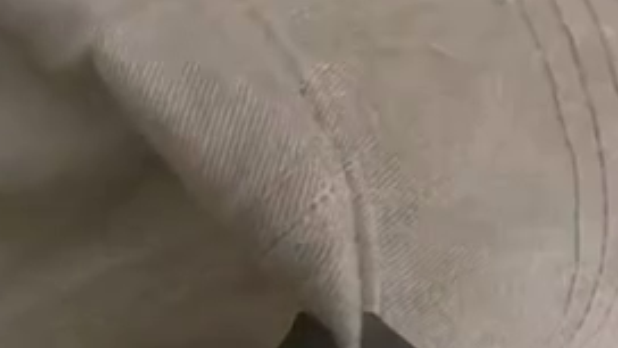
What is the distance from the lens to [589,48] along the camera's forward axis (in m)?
0.145

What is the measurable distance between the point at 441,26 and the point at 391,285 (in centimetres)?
4.8

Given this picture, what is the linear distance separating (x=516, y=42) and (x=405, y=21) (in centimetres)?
2.3

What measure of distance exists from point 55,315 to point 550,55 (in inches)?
4.70

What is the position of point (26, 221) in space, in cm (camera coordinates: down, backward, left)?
(1.1, -16.7, 6.6)

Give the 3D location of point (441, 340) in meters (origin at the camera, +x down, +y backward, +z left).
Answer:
(0.031, -0.136, -0.024)

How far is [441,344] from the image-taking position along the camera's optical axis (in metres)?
0.135

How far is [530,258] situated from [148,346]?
0.268 ft

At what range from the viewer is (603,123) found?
0.146 metres

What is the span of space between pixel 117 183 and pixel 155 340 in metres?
0.035

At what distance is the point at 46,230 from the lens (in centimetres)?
16.5

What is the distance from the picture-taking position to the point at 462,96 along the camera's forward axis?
13.8 centimetres

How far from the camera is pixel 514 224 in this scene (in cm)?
14.1

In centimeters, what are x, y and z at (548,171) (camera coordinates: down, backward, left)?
(0.0, -14.3, -4.6)

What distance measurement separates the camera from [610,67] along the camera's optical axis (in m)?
0.146

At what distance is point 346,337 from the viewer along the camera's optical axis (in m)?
0.094

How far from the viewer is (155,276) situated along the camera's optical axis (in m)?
0.155
